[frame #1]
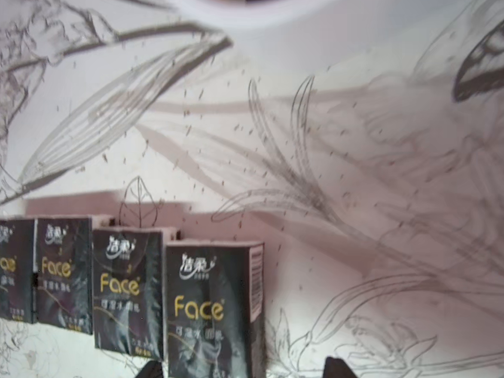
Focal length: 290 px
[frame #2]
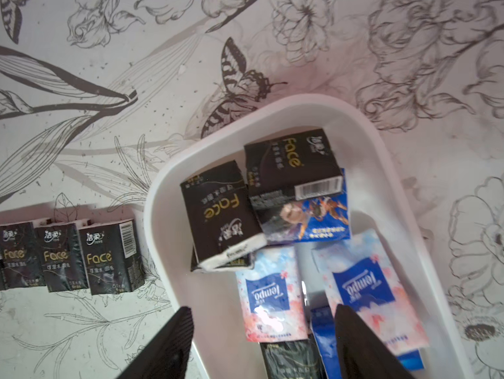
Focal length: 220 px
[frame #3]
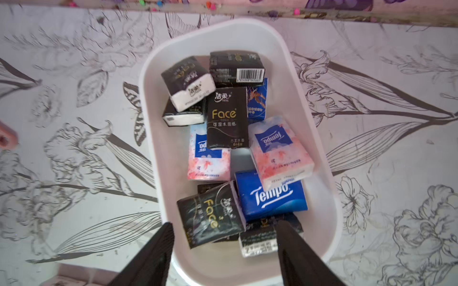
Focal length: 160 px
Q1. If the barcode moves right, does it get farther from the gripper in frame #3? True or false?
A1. True.

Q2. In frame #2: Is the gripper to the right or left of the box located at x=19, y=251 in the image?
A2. Right.

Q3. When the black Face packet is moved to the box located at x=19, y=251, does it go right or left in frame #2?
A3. Left.

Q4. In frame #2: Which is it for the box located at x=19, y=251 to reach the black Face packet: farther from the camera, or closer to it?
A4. Closer.

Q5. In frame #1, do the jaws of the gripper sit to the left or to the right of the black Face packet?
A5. Right.

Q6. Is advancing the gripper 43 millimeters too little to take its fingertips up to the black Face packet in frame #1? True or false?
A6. True.

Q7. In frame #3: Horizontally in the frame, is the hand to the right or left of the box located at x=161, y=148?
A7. Right.

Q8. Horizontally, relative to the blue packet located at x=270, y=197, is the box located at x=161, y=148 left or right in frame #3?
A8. Left.

